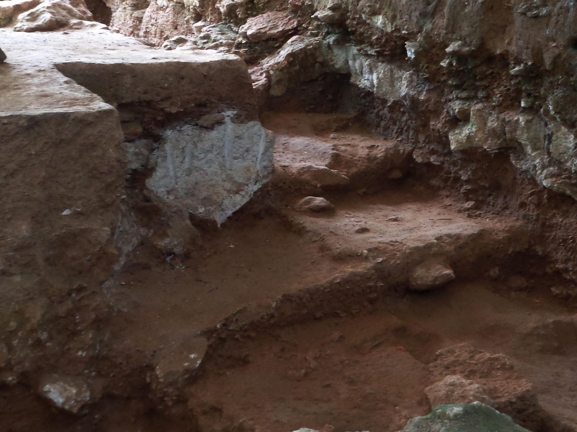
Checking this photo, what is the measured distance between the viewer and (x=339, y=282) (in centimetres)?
334

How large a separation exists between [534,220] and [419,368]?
1.07 meters

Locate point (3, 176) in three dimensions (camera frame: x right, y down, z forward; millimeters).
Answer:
(-933, -134, 2781)

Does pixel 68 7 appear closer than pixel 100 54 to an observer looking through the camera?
No

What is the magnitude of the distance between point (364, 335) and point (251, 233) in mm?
762

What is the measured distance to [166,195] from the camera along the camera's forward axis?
3.55 metres

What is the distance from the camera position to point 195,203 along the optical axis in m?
3.63

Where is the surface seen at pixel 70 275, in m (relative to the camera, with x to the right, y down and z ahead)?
(-0.75, 0.21, 2.90)

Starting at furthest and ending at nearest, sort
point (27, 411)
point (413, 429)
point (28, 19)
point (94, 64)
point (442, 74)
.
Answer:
point (28, 19) → point (442, 74) → point (94, 64) → point (27, 411) → point (413, 429)

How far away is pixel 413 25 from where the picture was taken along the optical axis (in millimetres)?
4142

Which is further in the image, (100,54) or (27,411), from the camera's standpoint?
(100,54)

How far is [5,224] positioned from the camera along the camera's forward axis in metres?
2.77

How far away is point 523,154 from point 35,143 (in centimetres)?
214

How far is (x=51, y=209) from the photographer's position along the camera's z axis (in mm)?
2854

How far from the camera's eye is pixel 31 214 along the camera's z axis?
2.81m

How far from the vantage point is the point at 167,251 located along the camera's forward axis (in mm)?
3423

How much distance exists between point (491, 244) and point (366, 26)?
1.57 meters

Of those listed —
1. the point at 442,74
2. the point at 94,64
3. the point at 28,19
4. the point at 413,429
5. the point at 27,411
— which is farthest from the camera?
the point at 28,19

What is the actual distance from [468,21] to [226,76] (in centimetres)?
120

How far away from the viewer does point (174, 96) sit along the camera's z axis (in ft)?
11.7

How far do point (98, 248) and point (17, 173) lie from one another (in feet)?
1.23

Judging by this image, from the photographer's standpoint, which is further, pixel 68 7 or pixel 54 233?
pixel 68 7

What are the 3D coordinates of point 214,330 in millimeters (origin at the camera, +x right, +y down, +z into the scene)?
(-268, 430, 3091)
